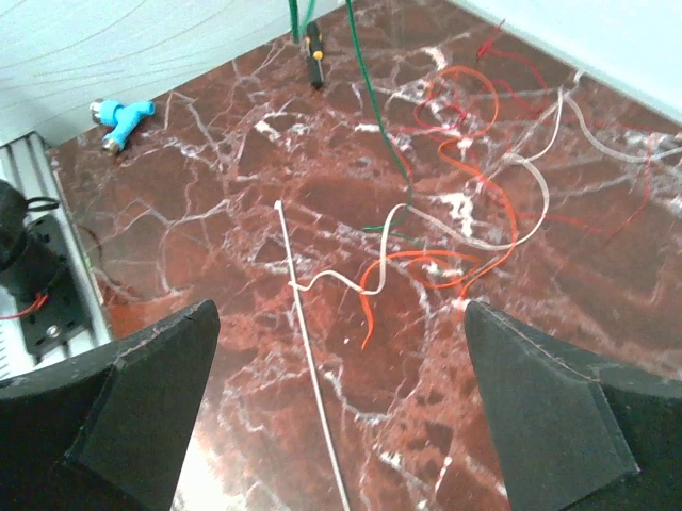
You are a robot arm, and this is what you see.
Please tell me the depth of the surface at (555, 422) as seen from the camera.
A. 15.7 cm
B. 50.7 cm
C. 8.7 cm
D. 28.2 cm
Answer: C
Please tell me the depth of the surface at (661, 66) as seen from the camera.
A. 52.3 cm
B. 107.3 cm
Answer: A
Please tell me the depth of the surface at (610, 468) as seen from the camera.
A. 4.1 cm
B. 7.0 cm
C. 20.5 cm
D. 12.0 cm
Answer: B
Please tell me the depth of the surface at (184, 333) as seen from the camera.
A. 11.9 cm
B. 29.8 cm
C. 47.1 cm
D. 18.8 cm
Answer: A
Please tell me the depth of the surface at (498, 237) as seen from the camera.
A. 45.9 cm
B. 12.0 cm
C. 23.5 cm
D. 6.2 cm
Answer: A
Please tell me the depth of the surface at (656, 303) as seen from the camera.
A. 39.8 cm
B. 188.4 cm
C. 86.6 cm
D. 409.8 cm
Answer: A
